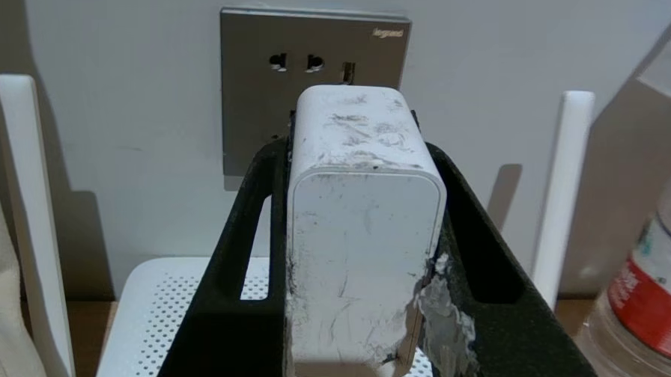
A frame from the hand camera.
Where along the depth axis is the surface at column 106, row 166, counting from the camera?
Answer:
Its depth is about 25.3 centimetres.
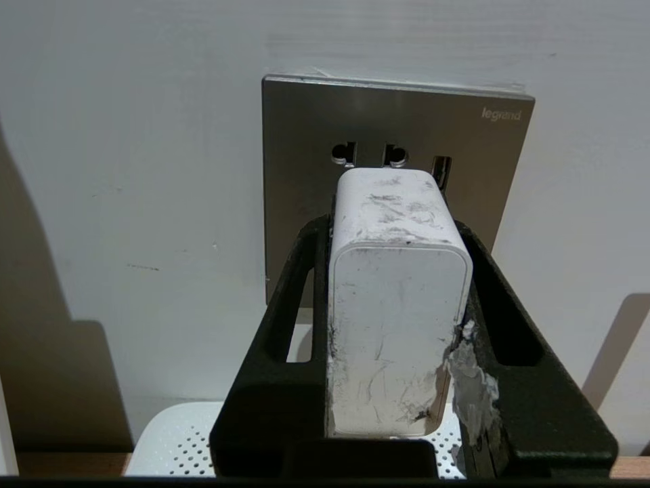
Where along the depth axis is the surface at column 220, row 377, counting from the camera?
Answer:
Its depth is about 21.1 centimetres.
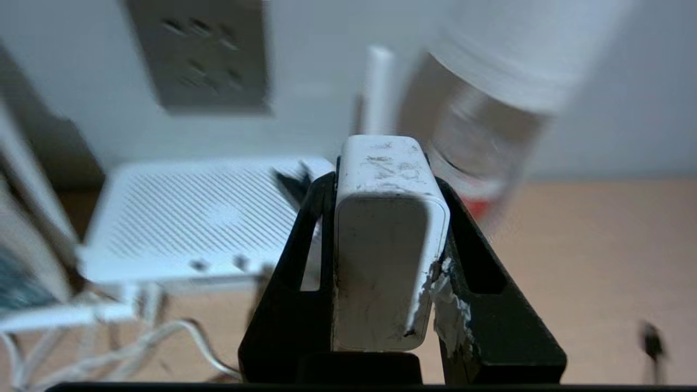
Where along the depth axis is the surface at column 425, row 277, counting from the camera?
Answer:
Its depth is about 10.2 centimetres.
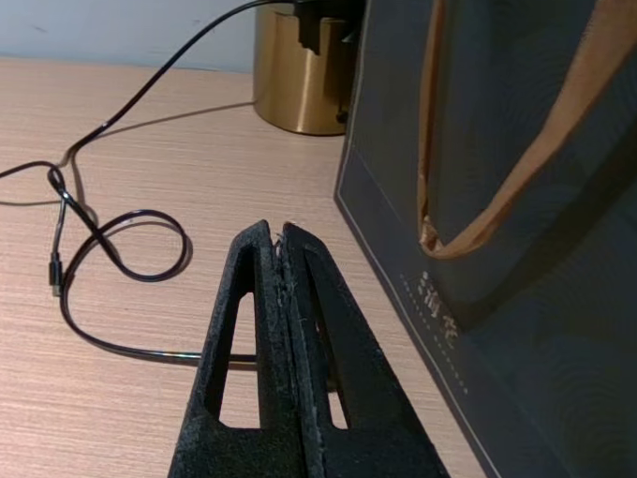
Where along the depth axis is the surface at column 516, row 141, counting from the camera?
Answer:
Its depth is about 27.0 centimetres.
